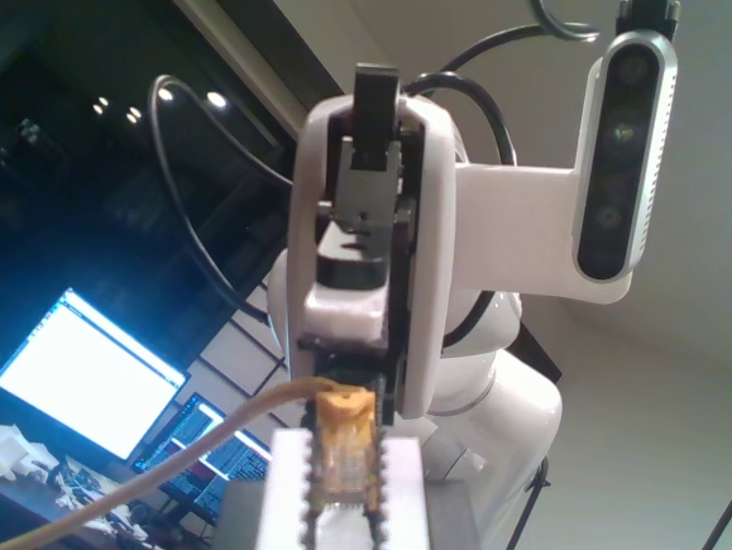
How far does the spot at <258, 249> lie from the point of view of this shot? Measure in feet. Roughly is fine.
13 feet.
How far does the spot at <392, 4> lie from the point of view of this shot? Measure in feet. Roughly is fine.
10 feet.
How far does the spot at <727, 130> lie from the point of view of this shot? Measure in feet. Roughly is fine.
8 feet.
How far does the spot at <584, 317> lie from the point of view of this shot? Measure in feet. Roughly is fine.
12 feet.
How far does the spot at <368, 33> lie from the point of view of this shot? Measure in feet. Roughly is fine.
11 feet.
